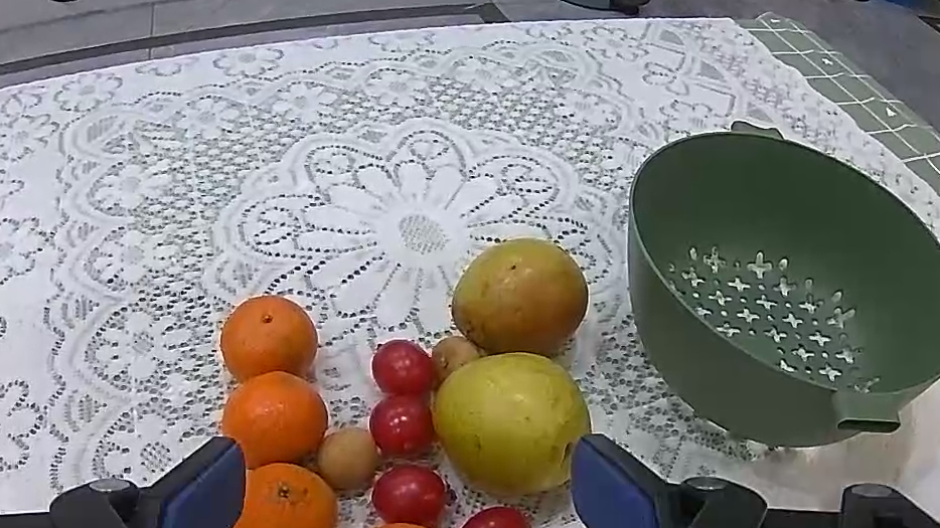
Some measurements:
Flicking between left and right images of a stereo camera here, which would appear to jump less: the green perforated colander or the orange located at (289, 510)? the green perforated colander
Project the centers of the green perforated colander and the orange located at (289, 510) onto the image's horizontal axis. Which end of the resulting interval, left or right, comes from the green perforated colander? right
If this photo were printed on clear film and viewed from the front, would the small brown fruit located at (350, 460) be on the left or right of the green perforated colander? left
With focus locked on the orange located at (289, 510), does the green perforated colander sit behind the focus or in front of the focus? behind the focus
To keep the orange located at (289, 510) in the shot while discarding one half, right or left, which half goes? right
